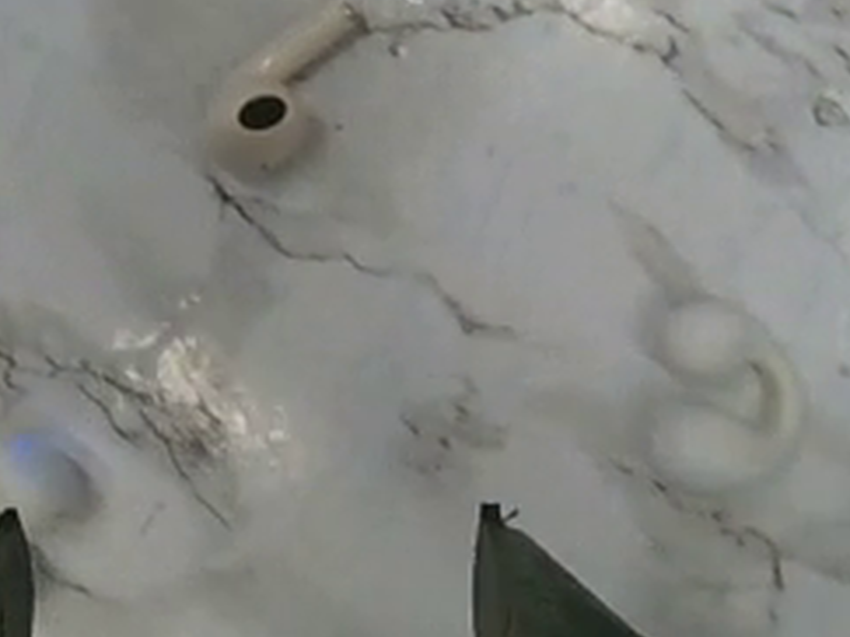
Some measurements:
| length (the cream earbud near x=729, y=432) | 2.7cm. |
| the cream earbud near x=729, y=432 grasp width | 1.8cm. |
